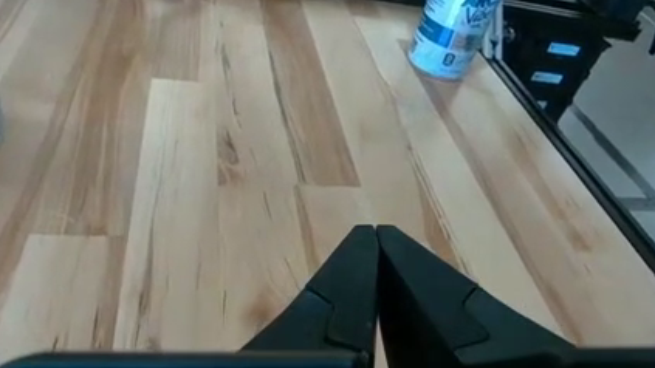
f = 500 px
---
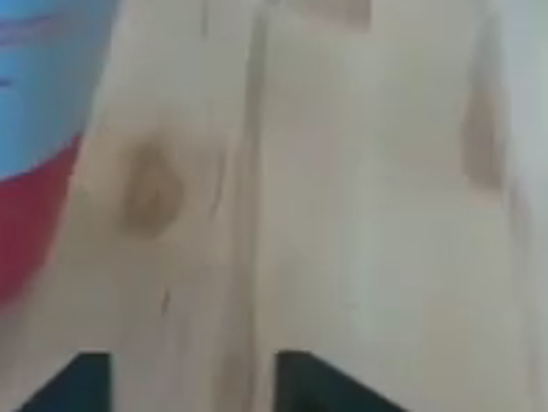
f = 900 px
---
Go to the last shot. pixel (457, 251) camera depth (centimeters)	28.0
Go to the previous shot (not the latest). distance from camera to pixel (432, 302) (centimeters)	7.1
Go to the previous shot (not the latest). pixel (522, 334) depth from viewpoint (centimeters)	6.1
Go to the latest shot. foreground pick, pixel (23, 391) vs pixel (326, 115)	pixel (23, 391)
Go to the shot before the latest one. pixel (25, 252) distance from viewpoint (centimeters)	22.9
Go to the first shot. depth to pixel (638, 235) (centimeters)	34.3
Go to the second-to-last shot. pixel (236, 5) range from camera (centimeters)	46.6
